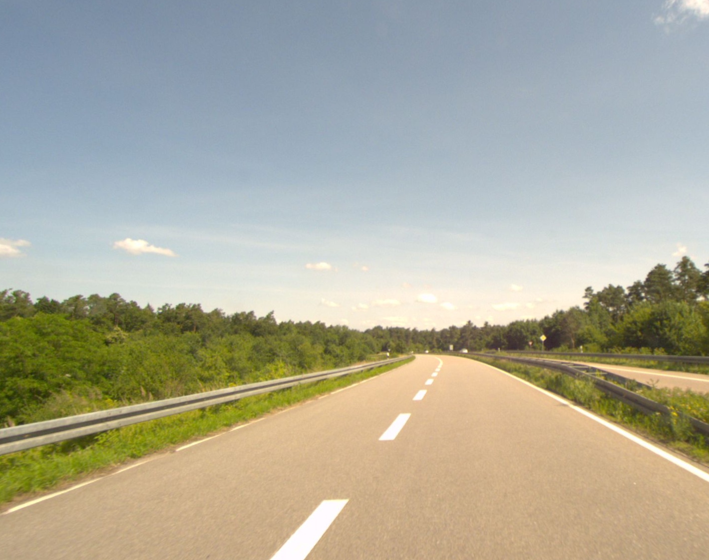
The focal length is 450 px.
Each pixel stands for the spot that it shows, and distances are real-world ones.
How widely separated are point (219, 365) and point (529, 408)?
60207 millimetres

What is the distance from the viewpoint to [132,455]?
25.3 ft

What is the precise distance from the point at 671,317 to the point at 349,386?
53019 mm

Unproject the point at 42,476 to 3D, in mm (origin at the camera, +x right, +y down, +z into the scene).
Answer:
(-3757, 2504, 6448)

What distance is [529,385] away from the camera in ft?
54.4

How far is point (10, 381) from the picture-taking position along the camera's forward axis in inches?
1665

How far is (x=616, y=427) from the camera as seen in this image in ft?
24.3

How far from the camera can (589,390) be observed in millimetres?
9713

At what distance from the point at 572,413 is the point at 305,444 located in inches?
235

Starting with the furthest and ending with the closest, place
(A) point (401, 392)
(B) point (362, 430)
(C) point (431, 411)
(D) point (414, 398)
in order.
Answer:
1. (A) point (401, 392)
2. (D) point (414, 398)
3. (C) point (431, 411)
4. (B) point (362, 430)

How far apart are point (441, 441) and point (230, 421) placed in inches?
205

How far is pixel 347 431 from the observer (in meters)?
9.40

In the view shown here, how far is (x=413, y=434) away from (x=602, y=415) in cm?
406

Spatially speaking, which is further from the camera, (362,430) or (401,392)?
(401,392)

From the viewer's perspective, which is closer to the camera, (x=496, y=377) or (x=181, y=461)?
(x=181, y=461)

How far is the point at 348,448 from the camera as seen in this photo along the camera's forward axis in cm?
776

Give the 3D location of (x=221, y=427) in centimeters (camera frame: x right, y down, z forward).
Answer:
(-269, 318, 1027)

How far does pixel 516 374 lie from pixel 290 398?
1243 centimetres

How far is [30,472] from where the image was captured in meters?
6.68

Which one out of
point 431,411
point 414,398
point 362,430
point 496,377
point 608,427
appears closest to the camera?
point 608,427

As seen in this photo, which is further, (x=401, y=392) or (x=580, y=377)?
(x=401, y=392)

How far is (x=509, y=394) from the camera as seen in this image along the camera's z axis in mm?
14185

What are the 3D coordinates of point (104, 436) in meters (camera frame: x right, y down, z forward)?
(-3.61, 2.42, 7.64)
